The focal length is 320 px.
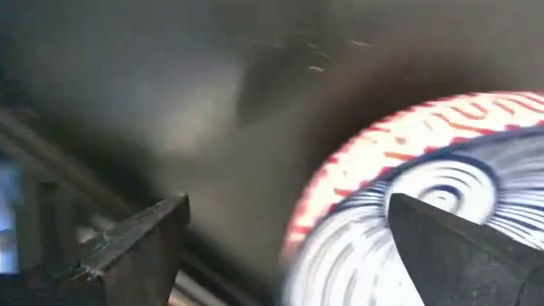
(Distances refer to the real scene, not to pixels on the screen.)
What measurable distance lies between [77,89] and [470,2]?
155mm

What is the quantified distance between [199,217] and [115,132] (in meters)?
0.060

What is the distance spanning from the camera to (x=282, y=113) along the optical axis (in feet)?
0.440

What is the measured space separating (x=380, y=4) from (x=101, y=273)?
0.114 meters

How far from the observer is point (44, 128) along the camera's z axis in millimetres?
145

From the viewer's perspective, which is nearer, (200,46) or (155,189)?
(200,46)

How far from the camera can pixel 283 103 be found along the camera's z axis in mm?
132

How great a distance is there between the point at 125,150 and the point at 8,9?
0.070 m

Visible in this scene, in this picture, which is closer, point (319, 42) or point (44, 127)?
point (319, 42)

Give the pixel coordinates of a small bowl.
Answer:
(437,197)

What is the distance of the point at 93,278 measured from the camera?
5.5 centimetres

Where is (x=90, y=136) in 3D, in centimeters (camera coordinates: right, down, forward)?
(-8.5, -0.8, 14.7)

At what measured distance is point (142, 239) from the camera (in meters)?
0.072

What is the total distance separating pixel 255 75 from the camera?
12.7 centimetres

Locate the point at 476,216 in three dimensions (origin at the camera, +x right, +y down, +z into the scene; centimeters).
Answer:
(7.7, 2.4, 12.3)

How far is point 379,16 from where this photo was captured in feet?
0.371

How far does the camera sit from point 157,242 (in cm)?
7.9
